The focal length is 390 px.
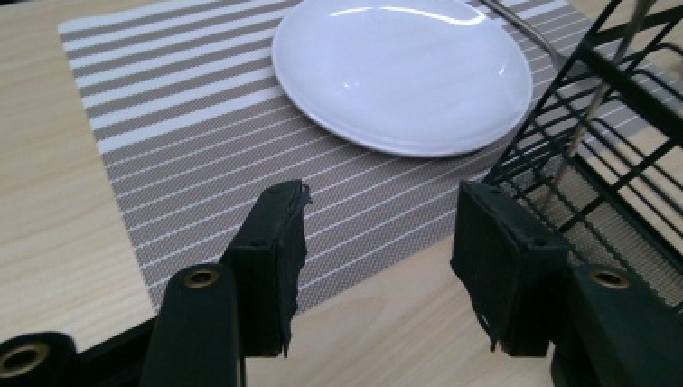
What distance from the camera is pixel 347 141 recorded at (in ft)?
0.894

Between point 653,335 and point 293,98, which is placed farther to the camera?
point 293,98

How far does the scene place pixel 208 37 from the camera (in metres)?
0.325

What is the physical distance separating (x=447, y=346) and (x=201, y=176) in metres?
0.175

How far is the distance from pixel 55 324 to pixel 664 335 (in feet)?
0.784

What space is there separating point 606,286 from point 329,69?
0.271 m

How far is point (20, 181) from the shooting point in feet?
0.780

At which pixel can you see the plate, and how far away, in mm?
(400, 62), 317 mm

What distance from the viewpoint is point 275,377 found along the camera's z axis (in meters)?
0.189

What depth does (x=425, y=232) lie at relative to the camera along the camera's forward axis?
23.8 centimetres

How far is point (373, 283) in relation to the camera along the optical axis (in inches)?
8.59

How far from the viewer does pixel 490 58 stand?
32.1cm

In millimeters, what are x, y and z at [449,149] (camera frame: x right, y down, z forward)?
(70, -29, 255)

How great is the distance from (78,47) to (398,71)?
0.822ft

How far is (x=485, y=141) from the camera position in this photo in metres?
0.259

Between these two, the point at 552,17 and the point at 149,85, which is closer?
the point at 149,85

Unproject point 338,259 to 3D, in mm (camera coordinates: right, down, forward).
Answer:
(-1, 38, 225)

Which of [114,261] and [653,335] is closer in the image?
[653,335]
